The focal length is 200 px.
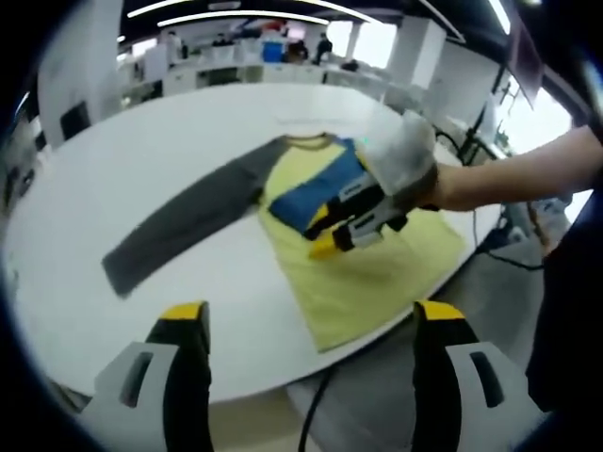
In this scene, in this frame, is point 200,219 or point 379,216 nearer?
point 379,216

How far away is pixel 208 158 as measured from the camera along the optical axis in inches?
14.76

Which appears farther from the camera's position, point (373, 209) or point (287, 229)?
point (287, 229)

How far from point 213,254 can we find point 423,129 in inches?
10.87

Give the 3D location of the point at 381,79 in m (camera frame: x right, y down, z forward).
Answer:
(1.003, -1.981, 2.178)

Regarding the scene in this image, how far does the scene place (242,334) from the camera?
18.7 centimetres

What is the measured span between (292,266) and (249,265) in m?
0.06

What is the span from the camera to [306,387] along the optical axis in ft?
0.53

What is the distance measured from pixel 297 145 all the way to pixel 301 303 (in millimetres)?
358

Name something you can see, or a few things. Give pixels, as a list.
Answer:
- white table [141, 141]

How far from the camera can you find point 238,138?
1.459 feet

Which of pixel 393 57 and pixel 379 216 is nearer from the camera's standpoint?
pixel 379 216

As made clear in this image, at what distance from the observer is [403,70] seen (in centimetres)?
311.5

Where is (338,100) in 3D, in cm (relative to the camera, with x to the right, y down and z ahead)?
(13.9, -57.9, 83.6)

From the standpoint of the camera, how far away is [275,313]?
8.34 inches

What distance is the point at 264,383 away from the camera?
0.507 feet

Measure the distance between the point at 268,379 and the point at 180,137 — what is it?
0.56m

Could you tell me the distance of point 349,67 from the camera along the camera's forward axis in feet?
7.66
